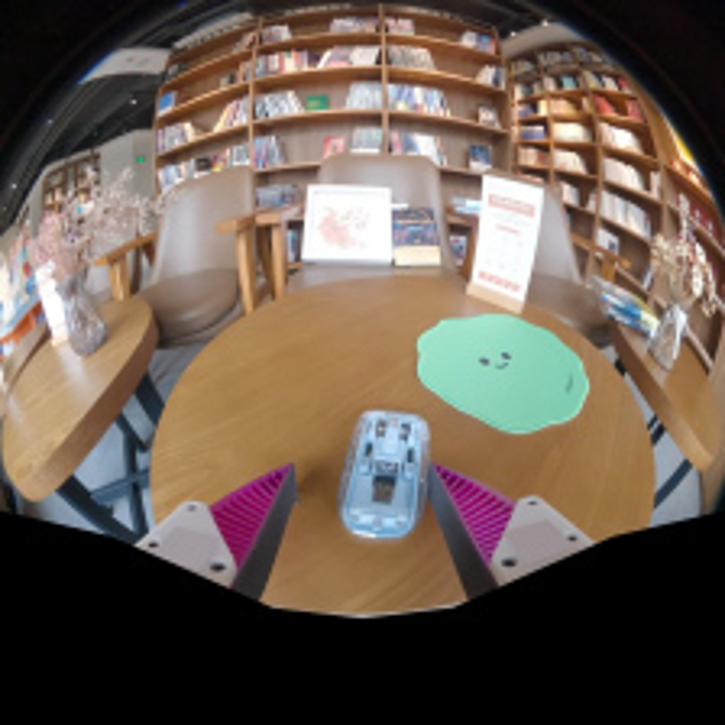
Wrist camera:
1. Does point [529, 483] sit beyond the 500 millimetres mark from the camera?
no
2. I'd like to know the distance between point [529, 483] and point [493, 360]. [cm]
It comes to 16.6 centimetres.
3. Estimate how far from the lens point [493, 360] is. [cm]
It's roughly 31.7 centimetres from the lens.
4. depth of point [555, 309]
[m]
Around 0.684 metres.
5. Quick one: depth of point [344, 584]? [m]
About 0.136 metres.
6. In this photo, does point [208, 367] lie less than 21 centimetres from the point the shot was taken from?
no
